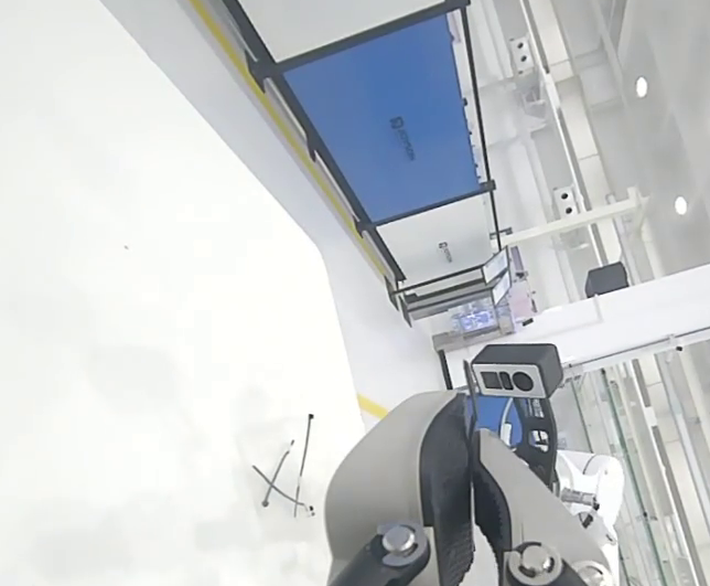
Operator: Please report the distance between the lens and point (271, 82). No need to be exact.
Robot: 9 ft
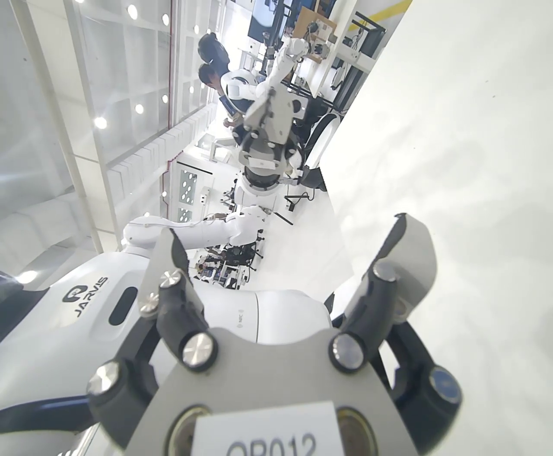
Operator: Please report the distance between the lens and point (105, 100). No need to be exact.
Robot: 11 ft
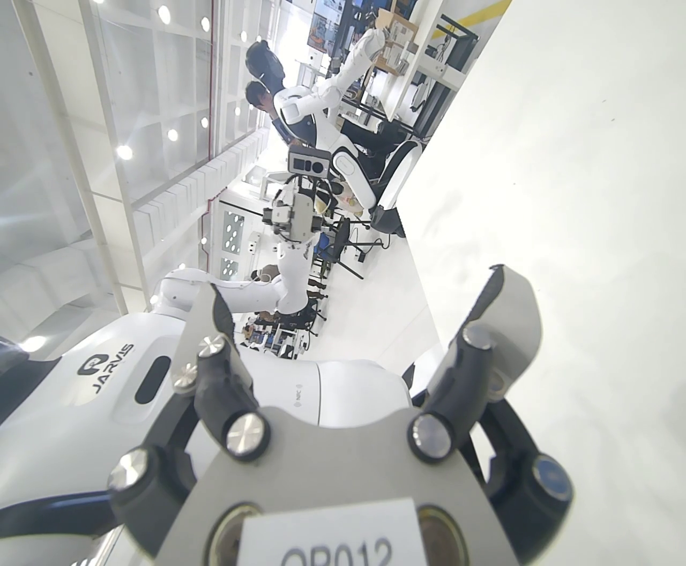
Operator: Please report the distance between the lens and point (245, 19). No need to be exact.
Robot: 14 ft
